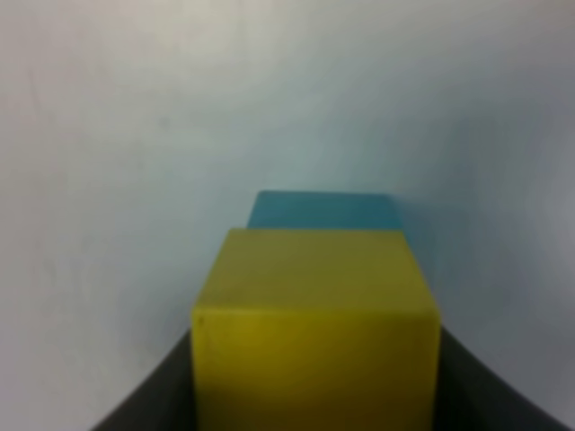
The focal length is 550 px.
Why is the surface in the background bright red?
It isn't red; it's pale greyish.
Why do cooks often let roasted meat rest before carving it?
Resting helps the meat hold on to its juices, so less runs out when it's cut.
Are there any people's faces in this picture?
No, none are visible.
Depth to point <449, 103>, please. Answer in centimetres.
16.1 cm
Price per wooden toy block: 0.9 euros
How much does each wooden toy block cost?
0.9 euros
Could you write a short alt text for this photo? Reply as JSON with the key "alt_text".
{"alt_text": "Blurry close-up of a yellow block in front of a teal one, over a pale surface"}
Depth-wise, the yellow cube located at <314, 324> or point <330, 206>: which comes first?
the yellow cube located at <314, 324>
